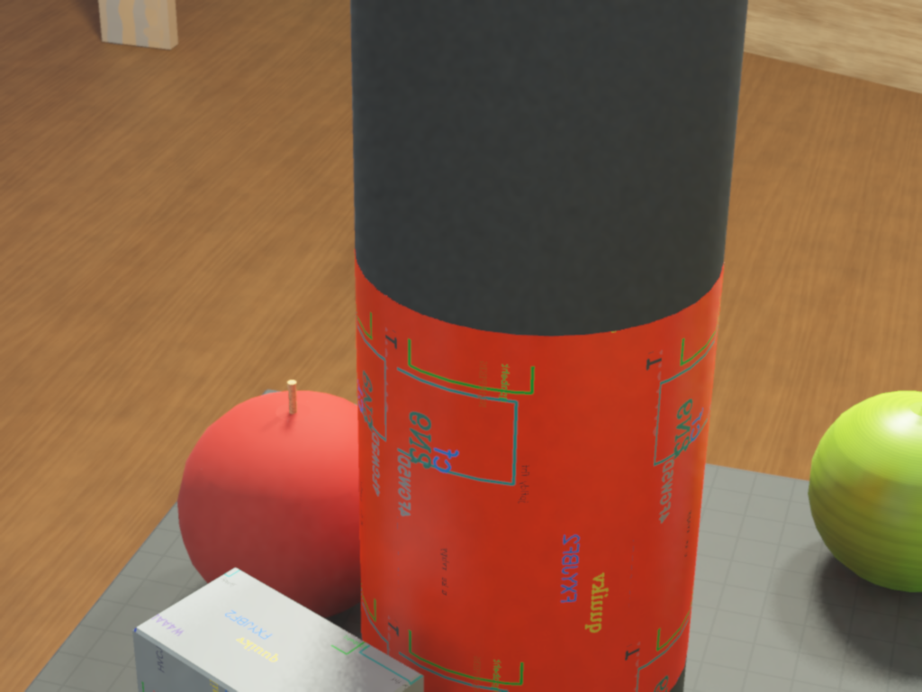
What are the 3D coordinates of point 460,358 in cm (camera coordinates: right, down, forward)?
(0.0, 0.3, 39.1)

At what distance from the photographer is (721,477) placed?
2.031 ft

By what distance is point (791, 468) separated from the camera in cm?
201.2

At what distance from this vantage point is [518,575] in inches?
16.32

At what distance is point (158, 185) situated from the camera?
269.1 cm

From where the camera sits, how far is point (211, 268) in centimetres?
244.5

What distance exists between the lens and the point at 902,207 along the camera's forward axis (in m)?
2.652

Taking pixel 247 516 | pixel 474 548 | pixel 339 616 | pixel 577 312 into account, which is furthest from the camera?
pixel 339 616

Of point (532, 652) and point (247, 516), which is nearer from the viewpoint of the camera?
point (532, 652)

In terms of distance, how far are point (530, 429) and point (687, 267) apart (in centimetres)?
5.0

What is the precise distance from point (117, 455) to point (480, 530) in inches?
65.36

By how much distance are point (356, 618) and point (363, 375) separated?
14.6 centimetres

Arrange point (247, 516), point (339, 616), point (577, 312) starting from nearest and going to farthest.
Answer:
point (577, 312) → point (247, 516) → point (339, 616)

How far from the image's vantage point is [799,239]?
2.550 metres

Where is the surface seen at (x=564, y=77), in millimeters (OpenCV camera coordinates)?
(21, -54, 355)

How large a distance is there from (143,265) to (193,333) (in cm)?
21.9

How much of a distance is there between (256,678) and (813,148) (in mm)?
2548

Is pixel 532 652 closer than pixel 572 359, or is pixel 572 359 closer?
pixel 572 359

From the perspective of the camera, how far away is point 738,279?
2.433 metres

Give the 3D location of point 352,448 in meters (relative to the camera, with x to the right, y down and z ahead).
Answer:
(-0.032, 0.030, 0.518)

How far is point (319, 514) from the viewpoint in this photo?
0.507 metres

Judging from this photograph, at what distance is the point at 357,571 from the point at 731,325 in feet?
6.041
